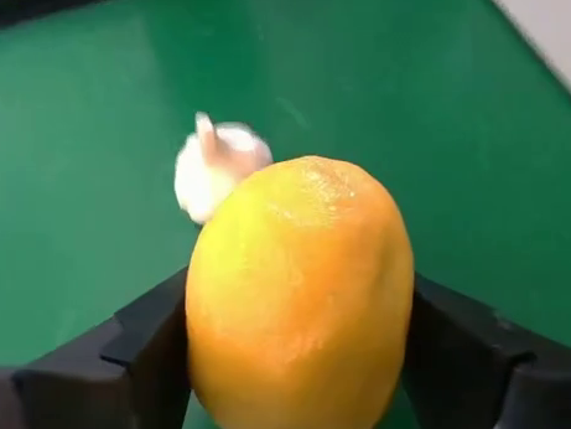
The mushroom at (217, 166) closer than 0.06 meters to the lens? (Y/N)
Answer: N
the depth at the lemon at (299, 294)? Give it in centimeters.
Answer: 7.1
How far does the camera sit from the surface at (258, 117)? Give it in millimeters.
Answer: 170
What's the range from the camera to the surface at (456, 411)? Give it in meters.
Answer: 0.074
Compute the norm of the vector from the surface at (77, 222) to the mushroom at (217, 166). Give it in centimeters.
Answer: 6.6
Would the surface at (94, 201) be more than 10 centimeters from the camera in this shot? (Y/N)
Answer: Y
